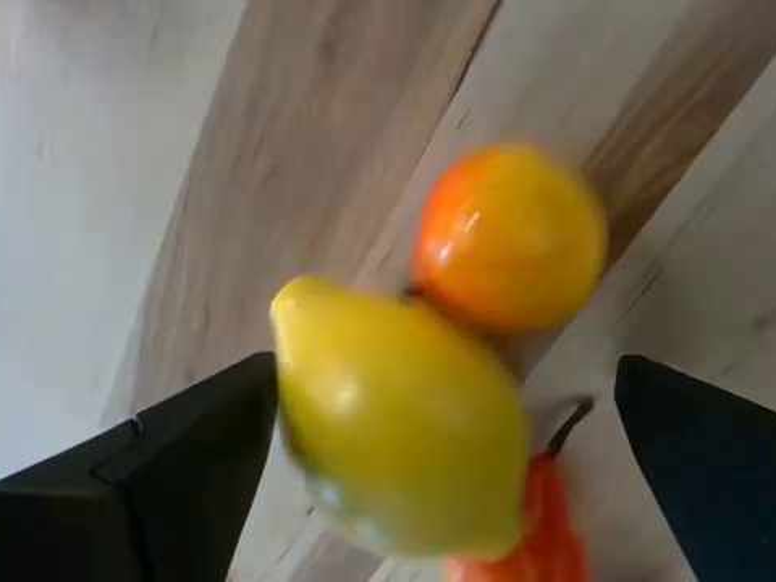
From the gripper's fingertips, is the yellow fruit near column 396, row 422 at most 4 centimeters away in a straight line?
Yes.
In a straight line, is the orange fruit near column 508, row 238 within 8.4 centimeters of where the gripper's fingertips are?
Yes.
